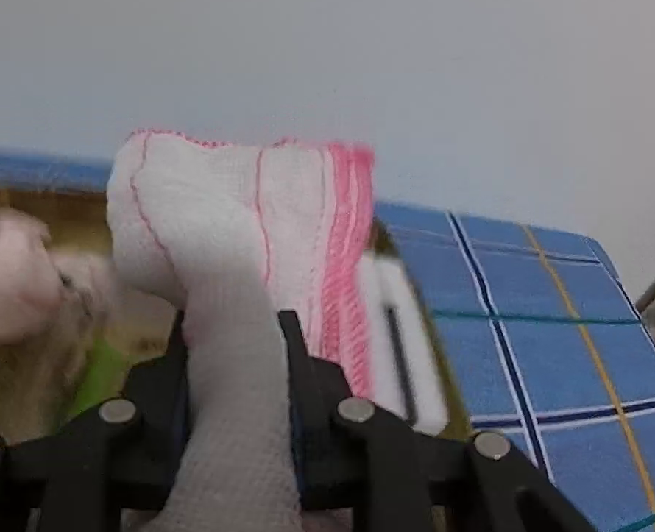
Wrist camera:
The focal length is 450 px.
> Of the point at <96, 207> and the point at <301, 138>, is the latter farther from the camera?
Yes.
> depth from camera for the point at <445, 266>
Looks like 307 millimetres.
> Say the depth of the point at <383, 465>.
Roughly 70 millimetres.
> Let me know the depth of the point at <257, 509>.
70 millimetres from the camera.
> The point at <383, 465> is how far from the point at <257, 509>?
It's about 23 millimetres.
> Find the depth of the point at <95, 468>.
Depth: 60 millimetres.
